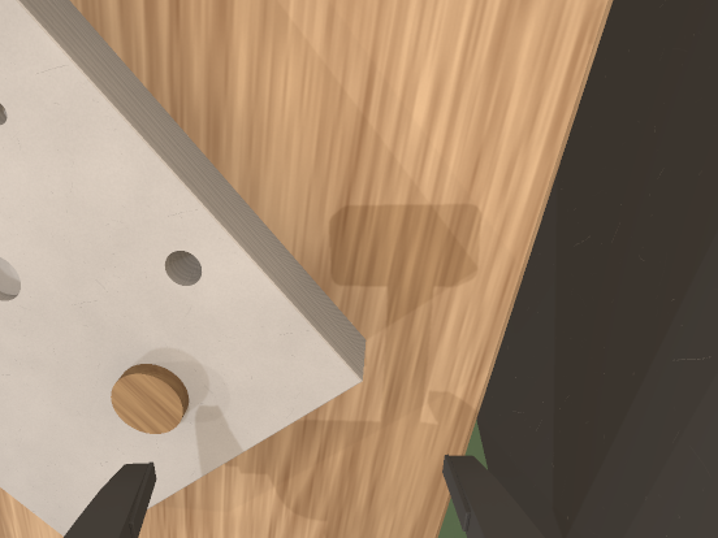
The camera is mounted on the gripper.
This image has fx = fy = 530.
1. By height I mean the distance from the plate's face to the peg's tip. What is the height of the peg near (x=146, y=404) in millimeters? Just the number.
7
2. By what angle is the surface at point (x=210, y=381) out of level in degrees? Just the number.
0
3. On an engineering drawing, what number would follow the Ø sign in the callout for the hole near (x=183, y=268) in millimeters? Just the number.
12
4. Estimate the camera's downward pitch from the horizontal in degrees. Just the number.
67
